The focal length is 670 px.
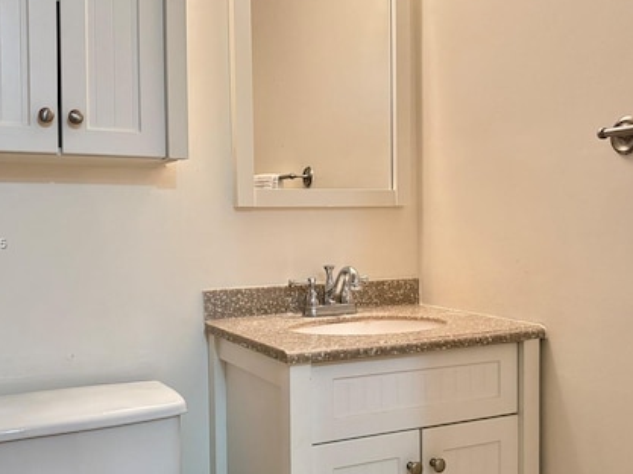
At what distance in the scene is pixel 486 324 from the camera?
153cm

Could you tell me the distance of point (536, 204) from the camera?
147cm

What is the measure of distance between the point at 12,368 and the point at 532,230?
117cm

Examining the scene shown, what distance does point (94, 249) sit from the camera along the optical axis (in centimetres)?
150

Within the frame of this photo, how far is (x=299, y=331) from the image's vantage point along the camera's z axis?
4.93ft

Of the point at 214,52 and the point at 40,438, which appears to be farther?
the point at 214,52

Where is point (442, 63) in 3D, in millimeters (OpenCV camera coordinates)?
(329, -455, 1759)

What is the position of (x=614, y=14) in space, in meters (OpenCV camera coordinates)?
(0.57, -0.42, 1.29)

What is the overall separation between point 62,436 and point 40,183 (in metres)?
0.55

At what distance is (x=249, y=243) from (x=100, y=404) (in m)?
0.56

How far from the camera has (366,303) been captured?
1.81 metres

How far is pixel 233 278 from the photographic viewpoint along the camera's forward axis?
1.65 meters

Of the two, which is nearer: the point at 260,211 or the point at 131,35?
the point at 131,35

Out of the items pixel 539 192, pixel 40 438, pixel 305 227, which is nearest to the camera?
pixel 40 438

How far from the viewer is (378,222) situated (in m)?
1.83

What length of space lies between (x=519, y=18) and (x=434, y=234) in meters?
0.58

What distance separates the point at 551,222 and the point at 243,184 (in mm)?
715

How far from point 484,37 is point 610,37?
358 mm

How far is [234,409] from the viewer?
153cm

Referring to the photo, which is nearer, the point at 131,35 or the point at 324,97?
the point at 131,35

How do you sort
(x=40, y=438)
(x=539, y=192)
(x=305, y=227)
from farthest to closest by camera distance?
(x=305, y=227)
(x=539, y=192)
(x=40, y=438)

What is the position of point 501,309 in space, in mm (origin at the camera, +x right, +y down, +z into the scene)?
(438, 171, 1588)

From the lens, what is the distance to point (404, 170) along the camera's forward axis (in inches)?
72.3
